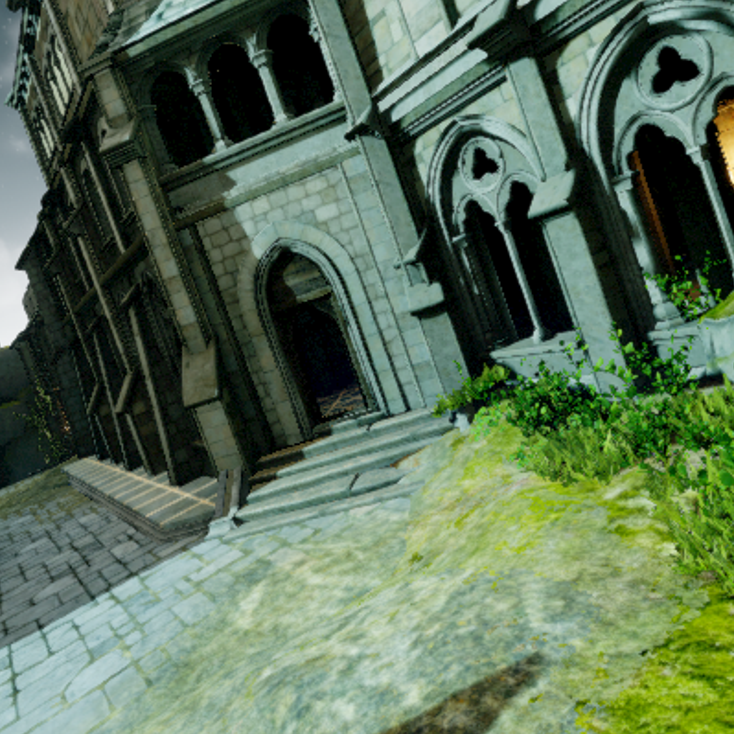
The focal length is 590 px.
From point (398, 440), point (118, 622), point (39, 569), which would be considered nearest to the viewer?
point (118, 622)

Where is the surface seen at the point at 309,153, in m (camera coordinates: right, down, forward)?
(-1.13, -4.21, 11.19)

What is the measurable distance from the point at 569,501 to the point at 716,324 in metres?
3.34

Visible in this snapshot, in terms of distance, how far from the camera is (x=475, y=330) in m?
11.1

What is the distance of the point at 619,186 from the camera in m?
8.12

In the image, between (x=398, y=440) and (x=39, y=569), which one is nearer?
(x=398, y=440)

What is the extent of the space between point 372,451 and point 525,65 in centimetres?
679

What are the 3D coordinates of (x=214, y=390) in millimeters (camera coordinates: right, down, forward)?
(-2944, 425, 11202)

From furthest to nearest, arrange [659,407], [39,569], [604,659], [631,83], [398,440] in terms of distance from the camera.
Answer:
[39,569], [398,440], [631,83], [659,407], [604,659]

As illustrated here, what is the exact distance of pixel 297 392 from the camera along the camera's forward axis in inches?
471

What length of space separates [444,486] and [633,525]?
386 cm

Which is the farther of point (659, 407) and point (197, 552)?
point (197, 552)

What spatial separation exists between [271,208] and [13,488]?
2125cm

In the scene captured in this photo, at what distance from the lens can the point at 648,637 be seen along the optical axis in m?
3.88

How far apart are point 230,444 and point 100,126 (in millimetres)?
7738

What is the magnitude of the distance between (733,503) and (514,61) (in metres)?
6.35

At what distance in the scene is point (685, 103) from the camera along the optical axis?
7.16 meters

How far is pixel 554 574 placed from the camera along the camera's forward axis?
4915 mm

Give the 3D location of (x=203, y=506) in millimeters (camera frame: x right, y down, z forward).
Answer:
(-3252, 2712, 11712)

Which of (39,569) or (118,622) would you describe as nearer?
(118,622)

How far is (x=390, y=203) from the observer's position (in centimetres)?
1056

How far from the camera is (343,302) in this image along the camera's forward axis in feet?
37.7

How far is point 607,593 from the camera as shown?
4491 millimetres
